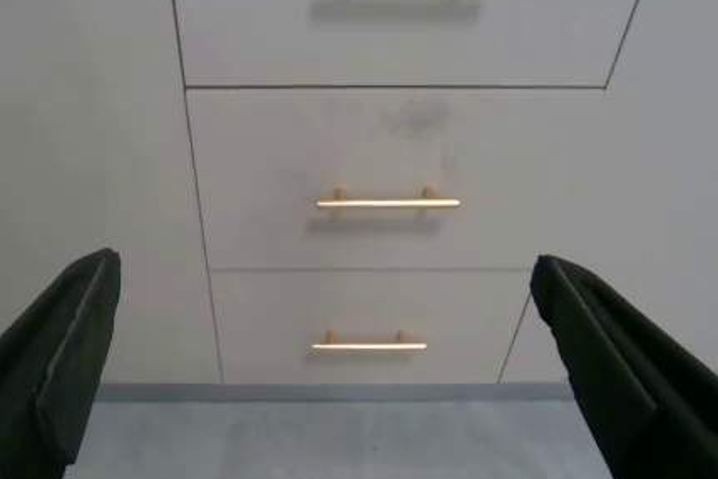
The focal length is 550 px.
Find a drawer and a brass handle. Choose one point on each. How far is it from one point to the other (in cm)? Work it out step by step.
Drawer: pixel (271, 32), depth ≈ 50.6 cm
Brass handle: pixel (429, 201), depth ≈ 61.4 cm
Gap across the image ≈ 22.2 cm
Depth gap = 61.4 - 50.6 = 10.8 cm
Straight-line distance = sqrt(gap across the image^2 + depth gap^2) = sqrt(22.2^2 + 10.8^2) = 24.7 cm
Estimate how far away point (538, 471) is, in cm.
80.9
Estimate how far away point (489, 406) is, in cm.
89.5
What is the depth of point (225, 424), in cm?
86.0
